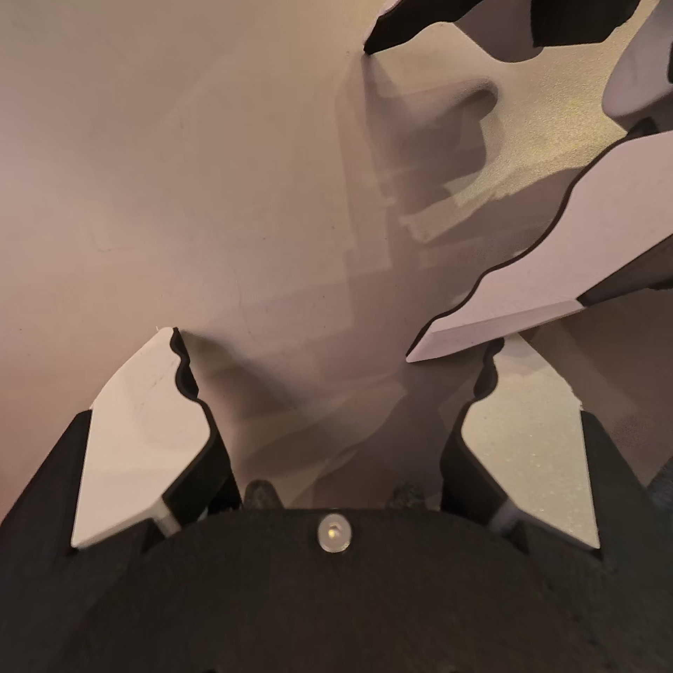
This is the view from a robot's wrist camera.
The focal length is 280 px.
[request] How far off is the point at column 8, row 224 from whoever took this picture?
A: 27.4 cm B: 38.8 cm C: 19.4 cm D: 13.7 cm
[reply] D
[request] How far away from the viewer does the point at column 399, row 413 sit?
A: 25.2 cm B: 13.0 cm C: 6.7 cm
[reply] B
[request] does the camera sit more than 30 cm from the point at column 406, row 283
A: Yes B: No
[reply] B
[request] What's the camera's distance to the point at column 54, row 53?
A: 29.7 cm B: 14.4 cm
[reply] B
